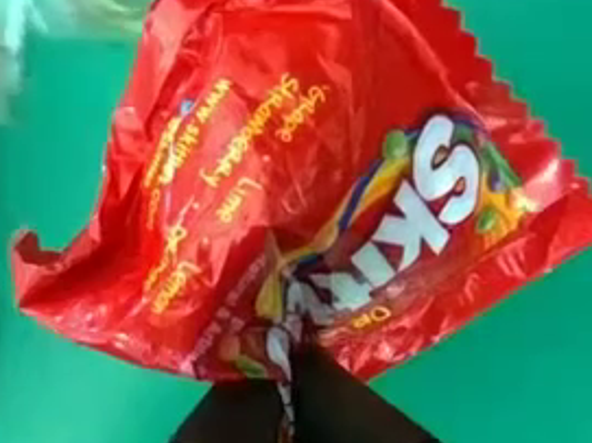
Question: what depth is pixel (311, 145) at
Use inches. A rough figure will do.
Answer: ~3 inches

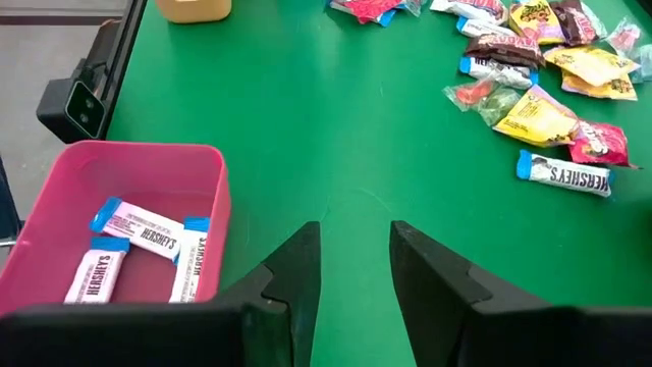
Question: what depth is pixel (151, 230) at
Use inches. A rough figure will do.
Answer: ~11 inches

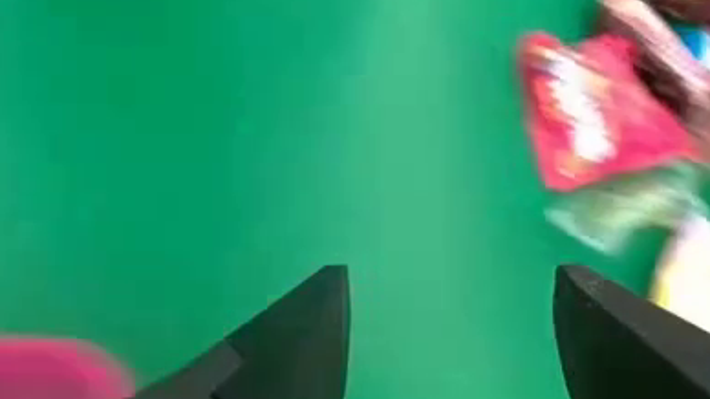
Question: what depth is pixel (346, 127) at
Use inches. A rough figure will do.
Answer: ~11 inches

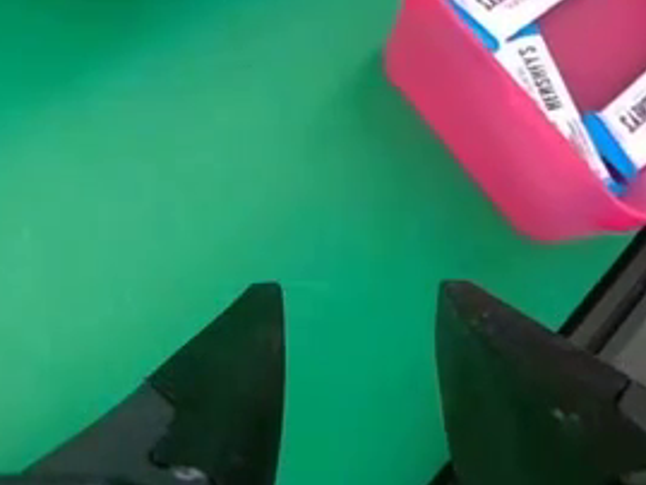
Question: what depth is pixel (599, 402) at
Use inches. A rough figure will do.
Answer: ~3 inches

